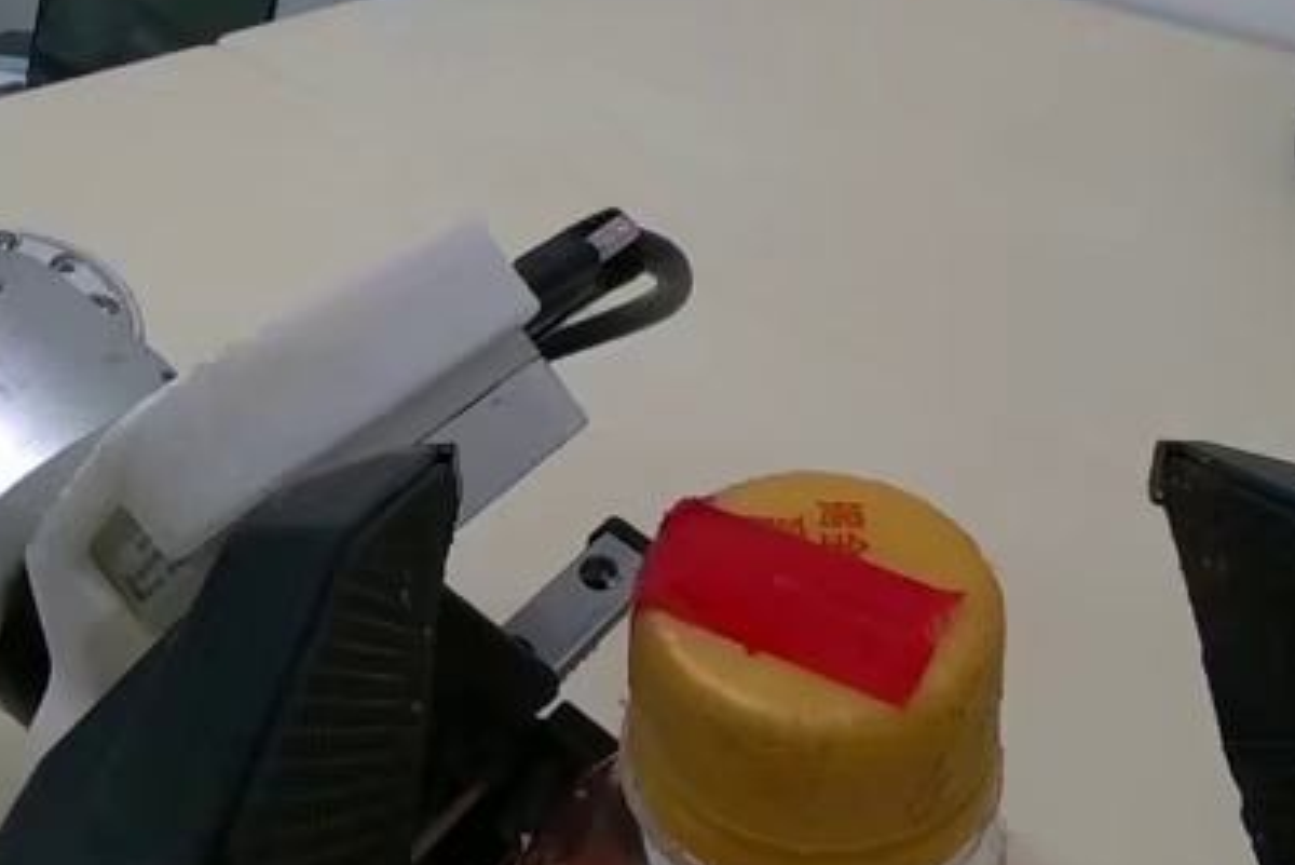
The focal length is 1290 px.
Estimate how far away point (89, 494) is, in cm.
13.3
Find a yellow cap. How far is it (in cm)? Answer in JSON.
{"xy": [814, 792], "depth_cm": 9.4}
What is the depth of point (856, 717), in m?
0.092
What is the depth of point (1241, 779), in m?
0.089
